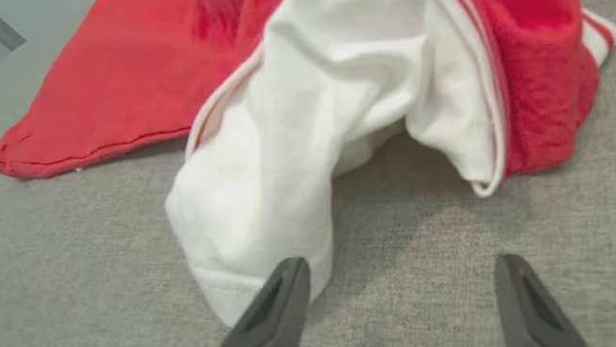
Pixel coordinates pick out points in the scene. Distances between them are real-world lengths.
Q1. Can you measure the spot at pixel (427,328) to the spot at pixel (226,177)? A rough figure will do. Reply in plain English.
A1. approx 6 centimeters

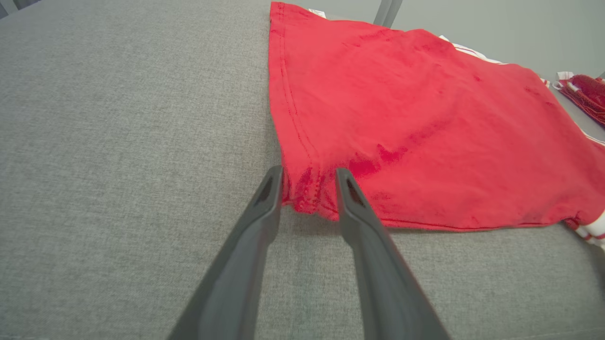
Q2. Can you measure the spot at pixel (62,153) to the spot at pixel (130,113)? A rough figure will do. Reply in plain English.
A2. approx 5 centimeters

